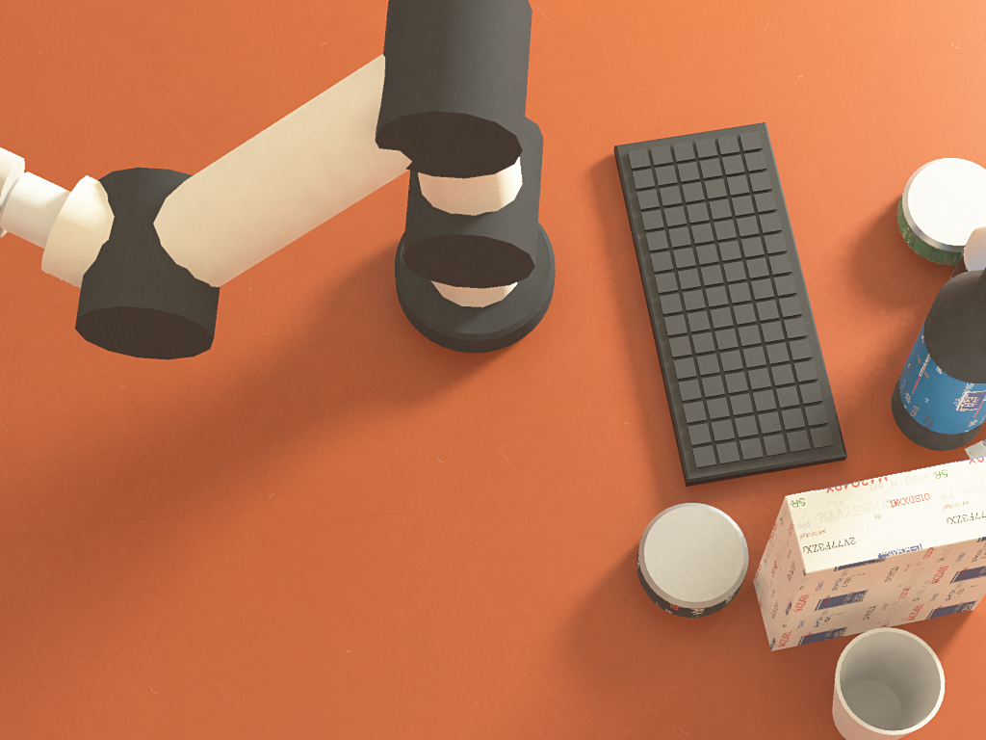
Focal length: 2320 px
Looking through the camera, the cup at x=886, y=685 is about 178 centimeters away.
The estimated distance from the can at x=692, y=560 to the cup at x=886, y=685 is 18 centimeters.
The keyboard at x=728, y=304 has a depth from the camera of 189 centimeters.
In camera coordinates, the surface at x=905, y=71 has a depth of 198 centimeters.
